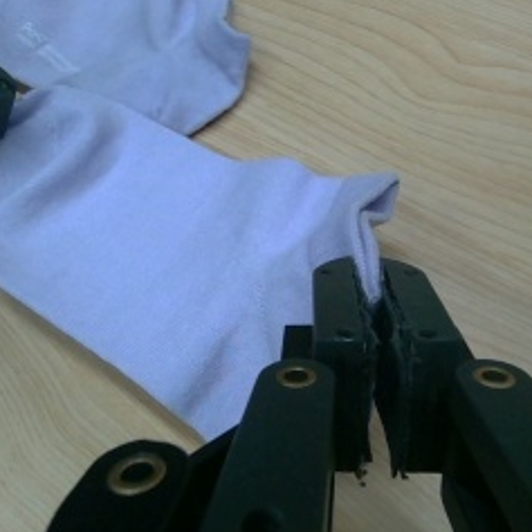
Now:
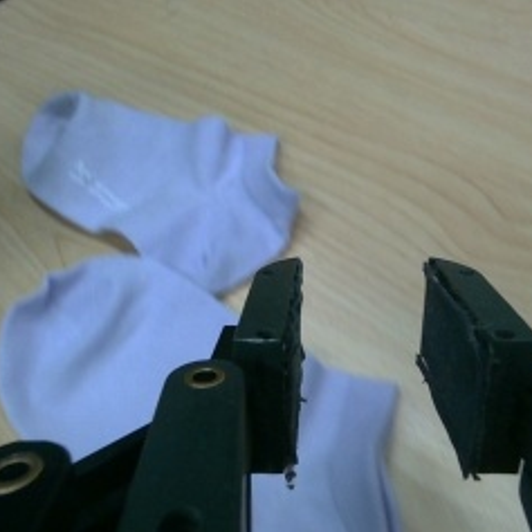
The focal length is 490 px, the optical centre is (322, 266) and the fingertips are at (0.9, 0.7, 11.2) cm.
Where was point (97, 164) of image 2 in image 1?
[47, 26]
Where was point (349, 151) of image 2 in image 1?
[304, 7]
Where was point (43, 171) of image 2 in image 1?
out of view
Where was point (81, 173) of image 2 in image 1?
[31, 35]
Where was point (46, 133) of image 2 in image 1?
out of view
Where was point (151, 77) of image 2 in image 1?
out of view
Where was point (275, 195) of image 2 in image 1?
[227, 43]
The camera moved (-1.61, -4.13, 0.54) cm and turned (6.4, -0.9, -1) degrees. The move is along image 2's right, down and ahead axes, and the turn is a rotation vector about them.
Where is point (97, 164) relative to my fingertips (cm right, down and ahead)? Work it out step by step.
Same point in image 1: (47, 26)
Lens distortion: small
Without the rotation = (47, 26) rotated by (-6.4, 0.9, 1) degrees = (73, 88)
Shift in y = 88 - 164 = -76 px
Pixels from centre = 88 - 266 = -178 px
Depth = (focal length * move down - pixels from centre * move ahead) / shift = (490 * (-4.13) - (-178) * 0.54) / (-76) = (-2023.7 - (-96.12)) / (-76) = -1927.58 / (-76) = 25.4 cm
Right of the camera = (x - centre x) * depth / focal length = (97 - 322) * 25.4 / 490 = -11.7 cm
Down from the camera = (y - centre y) * depth / focal length = (164 - 266) * 25.4 / 490 = -5.3 cm
Offset = (right, down, depth) - fingertips = (-11.7, -5.3, 25.4) - (0.9, 0.7, 11.2) = (-12.6, -6.0, 14.2) cm
Between the fingers? no
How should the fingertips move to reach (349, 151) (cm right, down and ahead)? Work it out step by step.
Same point in image 1: (304, 7)
Lens distortion: small
Without the rotation = (304, 7) rotated by (-6.4, 0.9, 1) degrees = (316, 73)
Shift in y = 73 - 151 = -78 px
Pixels from centre = 73 - 266 = -193 px
Depth = (focal length * move down - pixels from centre * move ahead) / shift = (490 * (-4.13) - (-193) * 0.54) / (-78) = (-2023.7 - (-104.22)) / (-78) = -1919.48 / (-78) = 24.6 cm
Right of the camera = (x - centre x) * depth / focal length = (349 - 322) * 24.6 / 490 = 1.4 cm
Down from the camera = (y - centre y) * depth / focal length = (151 - 266) * 24.6 / 490 = -5.8 cm
Offset = (right, down, depth) - fingertips = (1.4, -5.8, 24.6) - (0.9, 0.7, 11.2) = (0.5, -6.5, 13.4) cm
Between the fingers? no
